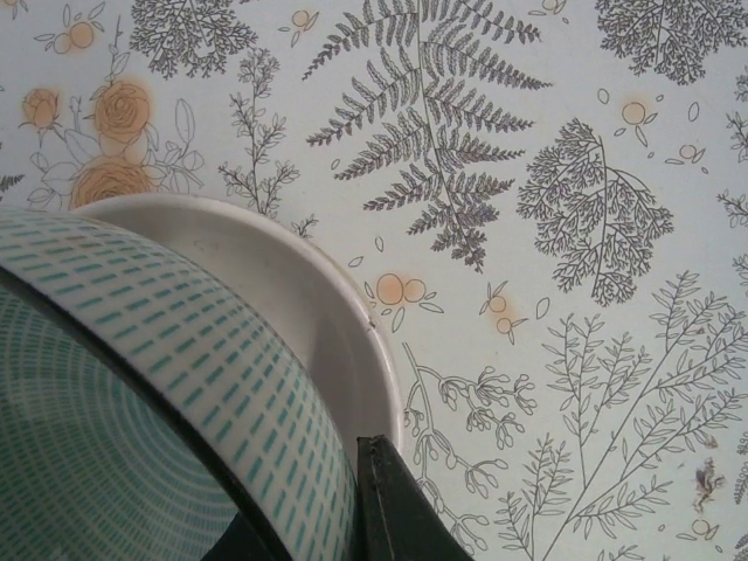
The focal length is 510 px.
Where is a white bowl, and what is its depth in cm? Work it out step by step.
Position in the image: (276, 269)
Edges: (156, 194), (401, 414)
Size in the image = √((401 - 156)² + (414 - 194)²) = 329 px
Real size ≈ 12.7 cm
Distance = focal length · real size / size in the image = 510 · 12.7 / 329 = 19.7 cm
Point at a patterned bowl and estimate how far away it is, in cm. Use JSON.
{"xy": [76, 409], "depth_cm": 12.3}
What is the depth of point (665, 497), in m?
0.194
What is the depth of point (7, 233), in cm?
6.2
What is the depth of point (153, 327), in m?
0.062
